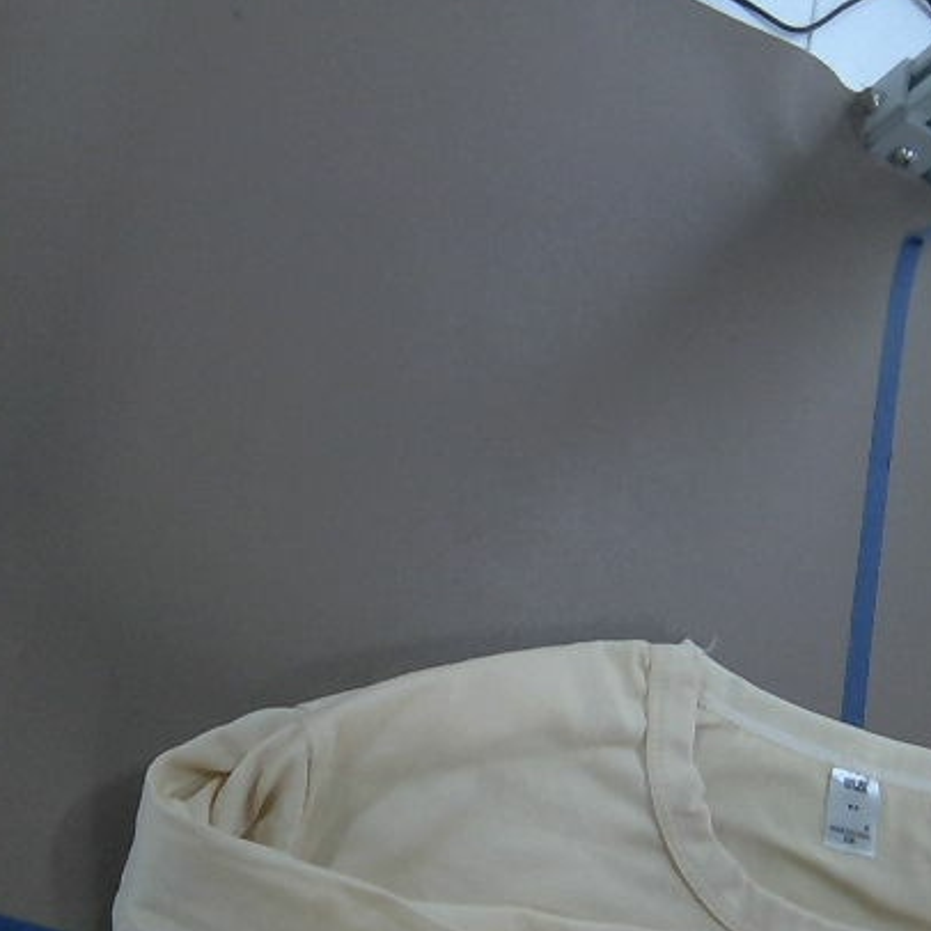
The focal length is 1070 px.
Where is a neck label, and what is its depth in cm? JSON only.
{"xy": [854, 799], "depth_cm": 35.9}
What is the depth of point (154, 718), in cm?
28.5
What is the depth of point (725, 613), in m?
0.363
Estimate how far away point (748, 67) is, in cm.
44.0
